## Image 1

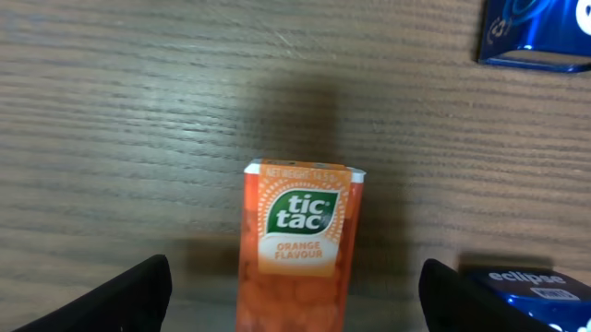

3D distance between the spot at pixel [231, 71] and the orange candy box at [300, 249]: 6.1 cm
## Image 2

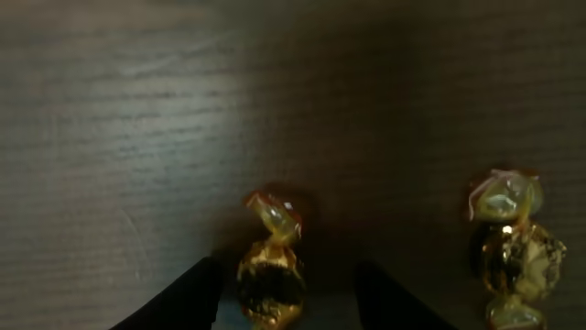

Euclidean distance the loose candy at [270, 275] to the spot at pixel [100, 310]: 6.1 cm
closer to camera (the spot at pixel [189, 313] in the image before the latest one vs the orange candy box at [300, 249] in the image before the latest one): the orange candy box at [300, 249] in the image before the latest one
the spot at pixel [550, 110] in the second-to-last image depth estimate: 11.1 cm
